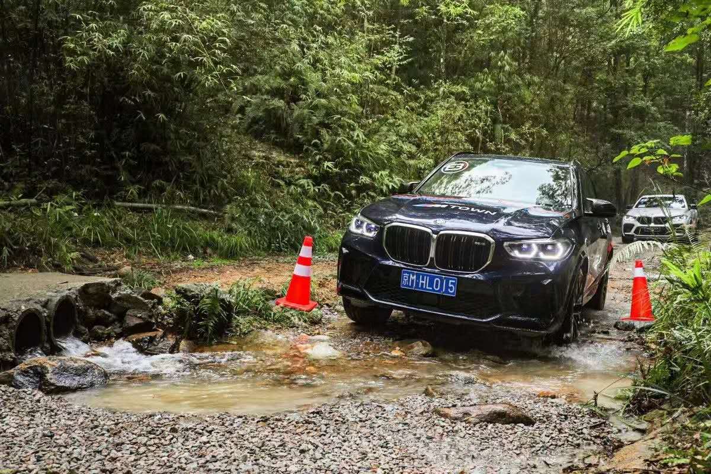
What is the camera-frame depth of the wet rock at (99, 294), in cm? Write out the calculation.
Edge pixels: (78, 289), (119, 285)
Physical size across the view ≈ 36.6 cm
Size in pixels = √((119 − 78)² + (289 − 285)²) = 41 px
Focal length ≈ 660 px
Depth = focal length × physical size ÷ size in pixels = 660 × 36.6 ÷ 41 = 589.2 cm
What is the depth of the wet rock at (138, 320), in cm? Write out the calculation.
Edge pixels: (122, 322), (154, 322)
Physical size across the view ≈ 28.2 cm
Size in pixels = 154 − 122 = 32 px
Depth = focal length × physical size ÷ size in pixels = 660 × 28.2 ÷ 32 = 581.6 cm
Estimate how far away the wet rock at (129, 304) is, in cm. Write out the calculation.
Edge pixels: (112, 307), (149, 304)
Physical size across the view ≈ 33.3 cm
Size in pixels = √((149 − 112)² + (307 − 304)²) = 37 px
Depth = focal length × physical size ÷ size in pixels = 660 × 33.3 ÷ 37 = 594.0 cm
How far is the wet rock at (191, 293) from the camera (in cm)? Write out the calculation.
Edge pixels: (175, 293), (212, 290)
Physical size across the view ≈ 33.3 cm
Size in pixels = √((212 − 175)² + (293 − 290)²) = 37 px
Depth = focal length × physical size ÷ size in pixels = 660 × 33.3 ÷ 37 = 594.0 cm
